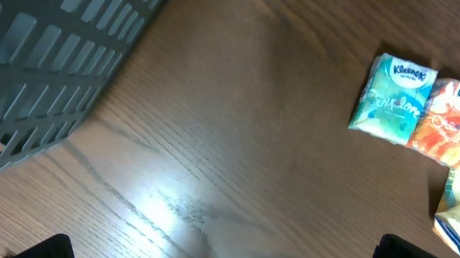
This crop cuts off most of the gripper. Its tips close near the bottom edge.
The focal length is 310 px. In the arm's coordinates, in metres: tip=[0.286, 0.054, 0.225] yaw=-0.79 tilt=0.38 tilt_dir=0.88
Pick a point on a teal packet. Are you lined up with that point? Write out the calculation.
Teal packet: pixel (401, 81)
Spot straight below the gripper: (228, 158)
Error right in the image ≈ 0.156 m
Error up in the image ≈ 0.078 m
Image right, in the arm's axes = (cos(yaw), sin(yaw)) = (cos(-0.79), sin(-0.79)) = (0.704, -0.710)
Image up, in the arm's axes = (-sin(yaw), cos(yaw)) = (0.710, 0.704)
Move = error right × image right + error up × image up = 0.156 × (0.704, -0.710) + 0.078 × (0.710, 0.704) = (0.165, -0.056) m
Target = tip + move = (0.286, 0.054) + (0.165, -0.056) = (0.451, -0.002) m
Length of the move = √(0.165² + (-0.056)²) = 0.174 m
Lined up (within 0.02 m)? 0.174 ≥ 0.02, so no
